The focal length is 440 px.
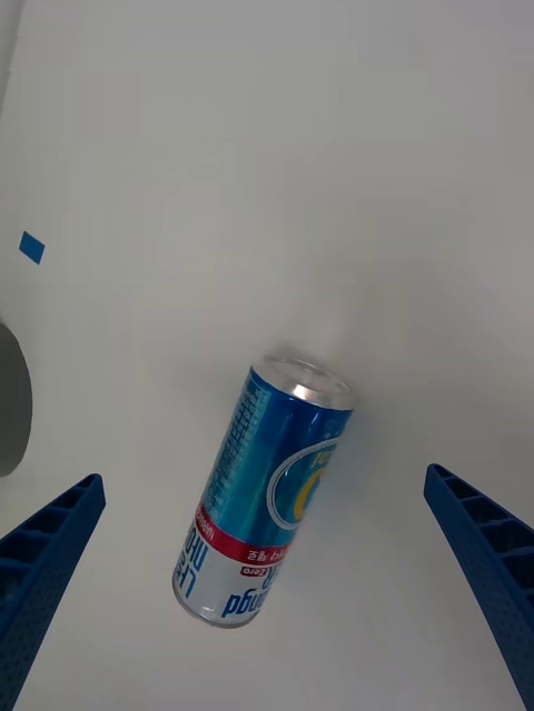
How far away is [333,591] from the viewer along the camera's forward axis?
0.230m

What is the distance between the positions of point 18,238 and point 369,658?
16.55 inches

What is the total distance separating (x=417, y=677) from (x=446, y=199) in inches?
8.86

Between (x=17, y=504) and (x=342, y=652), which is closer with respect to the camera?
(x=342, y=652)

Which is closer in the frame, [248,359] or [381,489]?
[381,489]

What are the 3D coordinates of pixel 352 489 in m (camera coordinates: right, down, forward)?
(0.046, 0.067, 0.223)

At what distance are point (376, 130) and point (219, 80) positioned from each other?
0.114 metres

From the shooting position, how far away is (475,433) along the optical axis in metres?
0.191

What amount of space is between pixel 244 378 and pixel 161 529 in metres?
0.127

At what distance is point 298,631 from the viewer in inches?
9.51

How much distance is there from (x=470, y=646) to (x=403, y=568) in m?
0.041

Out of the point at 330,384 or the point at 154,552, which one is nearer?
the point at 330,384

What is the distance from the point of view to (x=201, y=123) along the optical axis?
0.274 m

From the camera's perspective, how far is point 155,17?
0.296 metres

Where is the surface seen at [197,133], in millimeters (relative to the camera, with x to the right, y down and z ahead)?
(-41, -143, 276)

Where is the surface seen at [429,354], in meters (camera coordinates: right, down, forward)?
(0.077, -0.002, 0.201)

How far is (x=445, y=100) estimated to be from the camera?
0.641ft

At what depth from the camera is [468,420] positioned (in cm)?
19.3

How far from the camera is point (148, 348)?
30.3 cm

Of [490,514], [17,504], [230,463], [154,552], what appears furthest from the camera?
[17,504]

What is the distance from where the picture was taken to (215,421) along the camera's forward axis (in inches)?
10.68

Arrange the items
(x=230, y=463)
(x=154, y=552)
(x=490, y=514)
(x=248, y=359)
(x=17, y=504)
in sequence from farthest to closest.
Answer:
(x=17, y=504) → (x=154, y=552) → (x=248, y=359) → (x=230, y=463) → (x=490, y=514)

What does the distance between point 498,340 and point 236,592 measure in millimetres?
169
